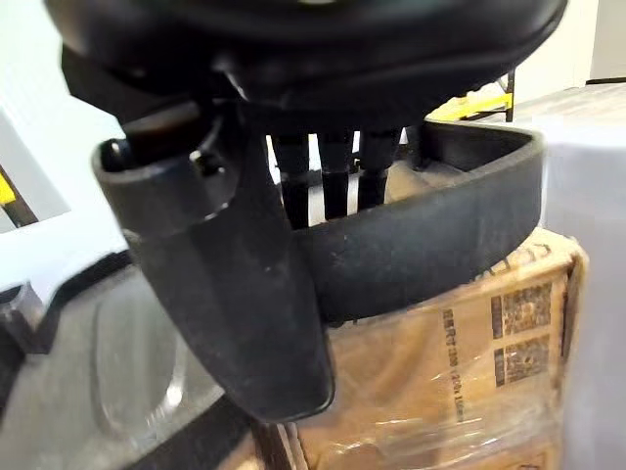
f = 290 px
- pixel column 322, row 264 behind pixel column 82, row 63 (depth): 28mm.
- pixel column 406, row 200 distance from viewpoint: 78mm.
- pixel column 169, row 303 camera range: 65mm.
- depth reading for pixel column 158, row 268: 61mm.
